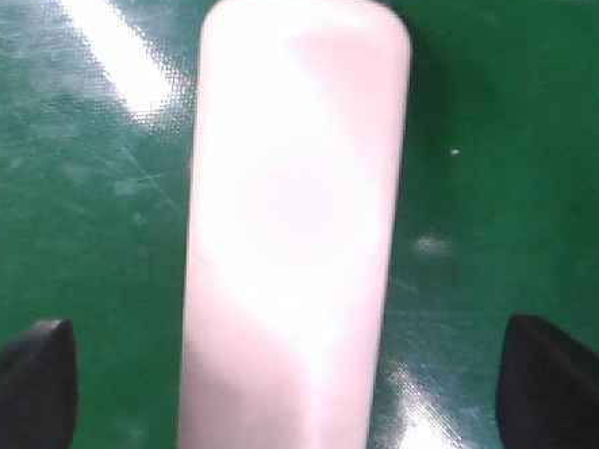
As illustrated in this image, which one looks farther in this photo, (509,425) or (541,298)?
(541,298)

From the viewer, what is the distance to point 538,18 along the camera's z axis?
0.558 ft

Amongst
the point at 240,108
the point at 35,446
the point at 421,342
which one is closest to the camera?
the point at 35,446

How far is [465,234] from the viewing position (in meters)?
0.18

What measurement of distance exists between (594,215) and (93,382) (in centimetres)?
14.9

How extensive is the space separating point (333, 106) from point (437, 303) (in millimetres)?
89

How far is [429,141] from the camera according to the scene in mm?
178

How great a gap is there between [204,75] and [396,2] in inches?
2.77

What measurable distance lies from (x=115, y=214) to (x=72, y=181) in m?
0.01

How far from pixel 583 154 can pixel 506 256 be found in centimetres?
3.3

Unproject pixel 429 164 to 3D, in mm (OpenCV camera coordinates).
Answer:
(35, -16, 181)

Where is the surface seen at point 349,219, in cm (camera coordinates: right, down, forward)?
(0.9, -0.1, 12.6)

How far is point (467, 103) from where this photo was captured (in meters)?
0.17

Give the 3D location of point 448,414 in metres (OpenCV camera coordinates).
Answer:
(0.043, 0.056, 0.200)

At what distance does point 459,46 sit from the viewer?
0.17m

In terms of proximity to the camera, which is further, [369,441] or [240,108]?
[369,441]

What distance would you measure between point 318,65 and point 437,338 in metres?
0.10

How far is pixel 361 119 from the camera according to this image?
121 mm

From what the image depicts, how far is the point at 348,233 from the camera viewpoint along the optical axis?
0.416 feet

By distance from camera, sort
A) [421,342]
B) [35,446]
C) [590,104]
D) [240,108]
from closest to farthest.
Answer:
[35,446], [240,108], [590,104], [421,342]

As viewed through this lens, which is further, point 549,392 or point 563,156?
point 563,156

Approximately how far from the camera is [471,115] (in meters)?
0.18

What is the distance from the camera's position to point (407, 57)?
12.4 centimetres
